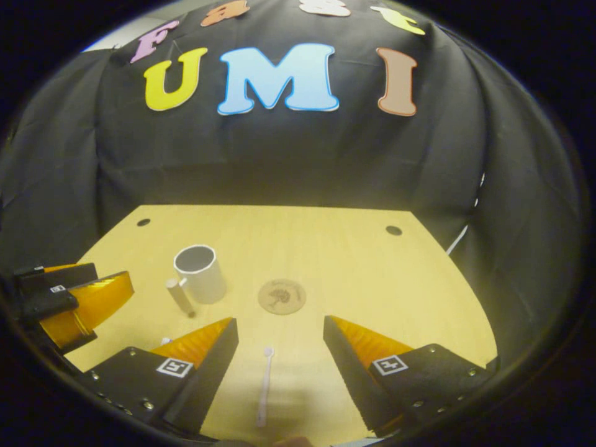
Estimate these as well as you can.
farther from camera: point 120,247 than point 198,316? Write 1 for yes and 0 for no.
=> 1
what depth is point 344,257 at
I need it in cm.
=> About 46.0 centimeters
Relative to the camera, is point 293,293 nearer than point 380,256? Write 1 for yes and 0 for no.
=> 1
the depth at point 311,336? I need it in cm.
=> About 26.8 centimeters
So is point 270,295 further from the camera than 10 centimeters, would you say? Write 1 for yes and 0 for no.
=> 1
